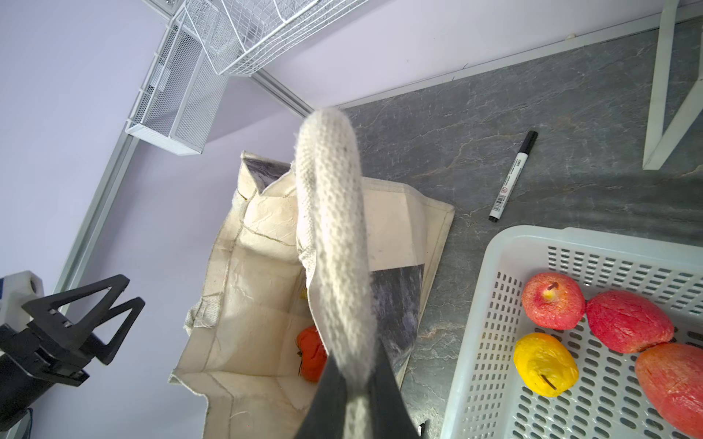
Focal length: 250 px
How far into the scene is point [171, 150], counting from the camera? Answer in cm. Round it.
54cm
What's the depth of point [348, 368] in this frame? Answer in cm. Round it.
7cm
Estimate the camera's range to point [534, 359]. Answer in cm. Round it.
25cm
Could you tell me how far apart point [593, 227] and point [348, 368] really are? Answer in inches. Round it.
15in
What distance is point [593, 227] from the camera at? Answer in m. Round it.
0.30m
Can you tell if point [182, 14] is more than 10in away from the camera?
yes
